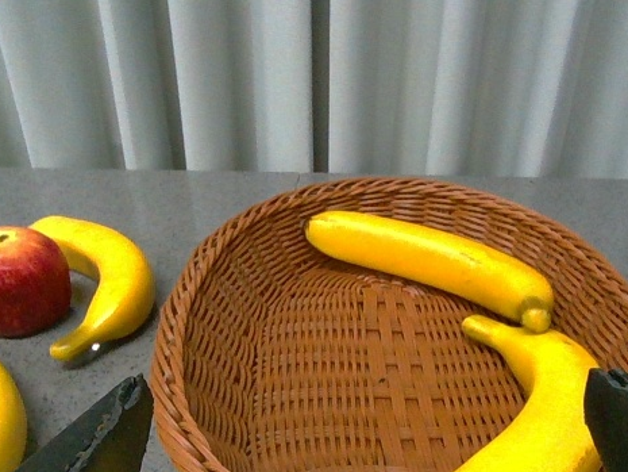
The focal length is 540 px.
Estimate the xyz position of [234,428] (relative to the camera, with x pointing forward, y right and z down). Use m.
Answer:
(0.266, -0.040, 0.097)

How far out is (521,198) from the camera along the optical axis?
1.897ft

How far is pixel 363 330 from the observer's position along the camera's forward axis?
0.348m

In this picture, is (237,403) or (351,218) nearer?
(237,403)

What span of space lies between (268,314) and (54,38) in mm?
450

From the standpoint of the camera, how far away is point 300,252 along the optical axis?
1.335 ft

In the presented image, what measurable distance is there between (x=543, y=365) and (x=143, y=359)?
237 millimetres

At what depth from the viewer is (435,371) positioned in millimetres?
313

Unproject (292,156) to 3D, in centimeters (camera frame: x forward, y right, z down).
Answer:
(64.9, -2.6, -9.5)

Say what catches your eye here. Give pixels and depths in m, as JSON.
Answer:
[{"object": "apple", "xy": [11, 280], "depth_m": 0.338}]

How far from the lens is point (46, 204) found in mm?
560

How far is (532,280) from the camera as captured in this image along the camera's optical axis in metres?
0.322

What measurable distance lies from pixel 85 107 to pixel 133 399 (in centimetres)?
64.2

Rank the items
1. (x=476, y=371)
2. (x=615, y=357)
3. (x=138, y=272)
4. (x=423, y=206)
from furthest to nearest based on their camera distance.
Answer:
(x=423, y=206), (x=138, y=272), (x=476, y=371), (x=615, y=357)

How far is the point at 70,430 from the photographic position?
78mm

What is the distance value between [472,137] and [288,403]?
0.460m

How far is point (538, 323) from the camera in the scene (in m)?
0.300

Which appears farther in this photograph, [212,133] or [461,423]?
[212,133]
